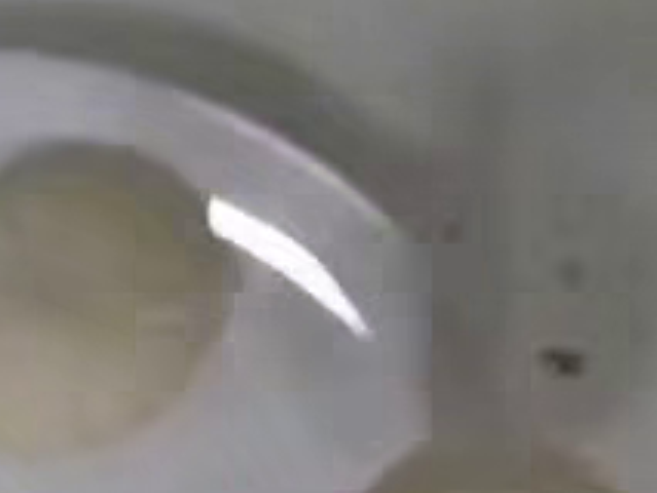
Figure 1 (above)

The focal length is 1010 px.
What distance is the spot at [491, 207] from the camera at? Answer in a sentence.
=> That's 10.5 inches.
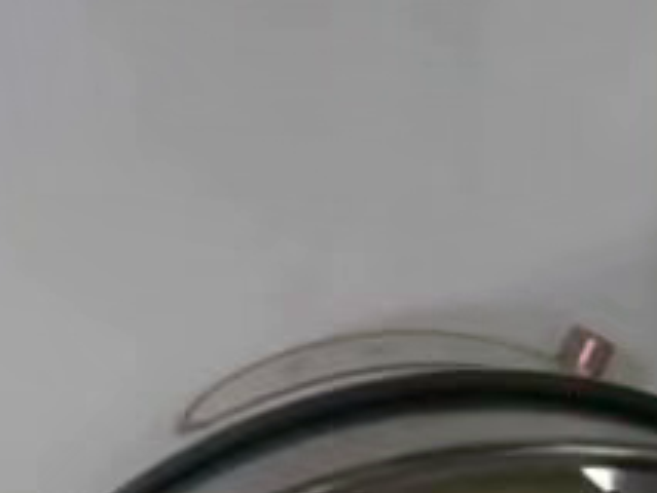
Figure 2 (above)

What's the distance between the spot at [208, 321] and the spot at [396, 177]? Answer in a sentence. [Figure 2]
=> It comes to 3.5 inches.
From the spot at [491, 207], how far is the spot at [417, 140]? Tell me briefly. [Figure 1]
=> Estimated: 1.0 inches.
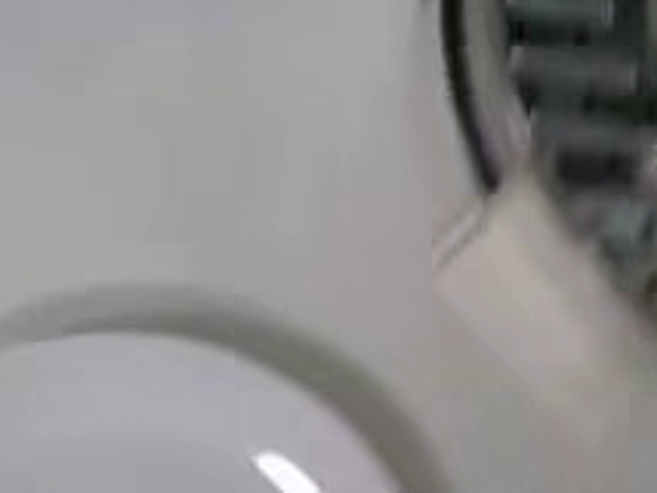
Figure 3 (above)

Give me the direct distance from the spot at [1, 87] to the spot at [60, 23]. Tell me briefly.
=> roughly 1.6 inches
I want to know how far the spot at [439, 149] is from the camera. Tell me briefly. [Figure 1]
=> About 10.6 inches.
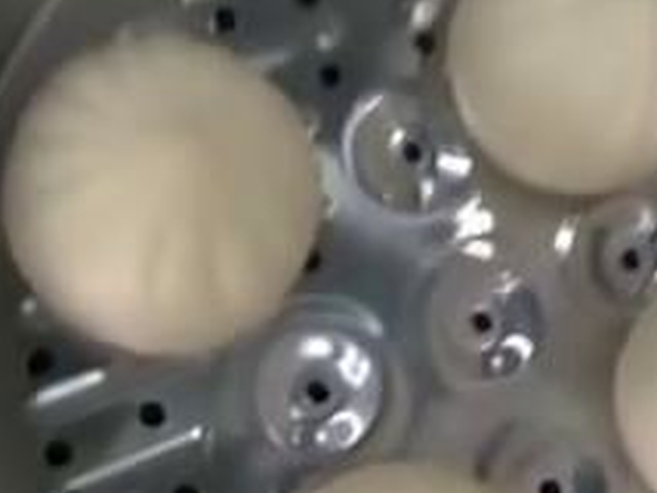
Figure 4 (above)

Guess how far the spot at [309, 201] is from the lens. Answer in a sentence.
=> That's 9.8 inches.
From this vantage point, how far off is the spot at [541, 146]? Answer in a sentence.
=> The depth is 10.6 inches.
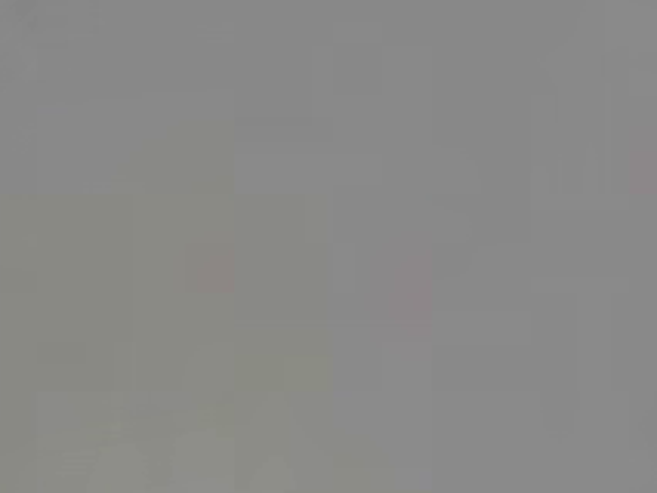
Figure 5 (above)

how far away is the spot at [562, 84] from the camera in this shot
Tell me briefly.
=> About 20.0 inches from the camera.
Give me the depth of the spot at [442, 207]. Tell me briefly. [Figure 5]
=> Maybe 20.7 inches.
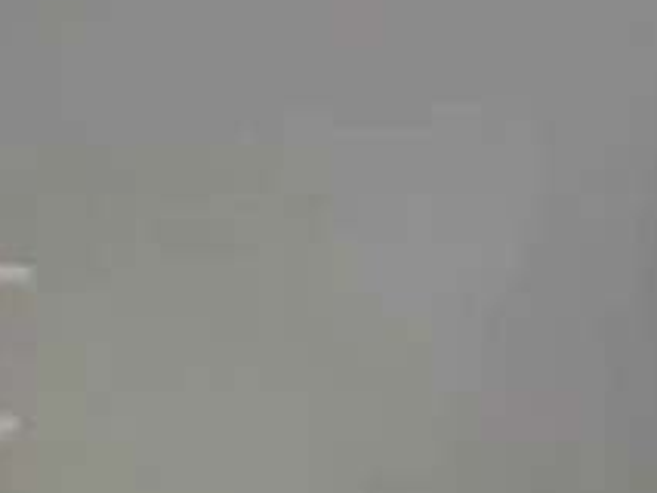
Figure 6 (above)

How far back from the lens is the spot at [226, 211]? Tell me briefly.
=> 27.6 inches or so.
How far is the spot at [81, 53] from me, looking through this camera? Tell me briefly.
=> Roughly 28.0 inches.
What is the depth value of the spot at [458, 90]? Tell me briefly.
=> 27.1 inches, roughly.
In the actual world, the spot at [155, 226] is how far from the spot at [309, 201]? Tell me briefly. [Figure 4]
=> Just about 1.6 inches.
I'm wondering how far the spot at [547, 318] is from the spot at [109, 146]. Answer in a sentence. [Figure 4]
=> I get 5.0 inches.
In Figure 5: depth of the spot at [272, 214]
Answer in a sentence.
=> It's 21.9 inches away.
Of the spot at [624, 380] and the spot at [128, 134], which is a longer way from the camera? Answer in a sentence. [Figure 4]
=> The spot at [624, 380] is further.
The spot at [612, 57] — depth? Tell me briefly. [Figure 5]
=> Maybe 19.7 inches.
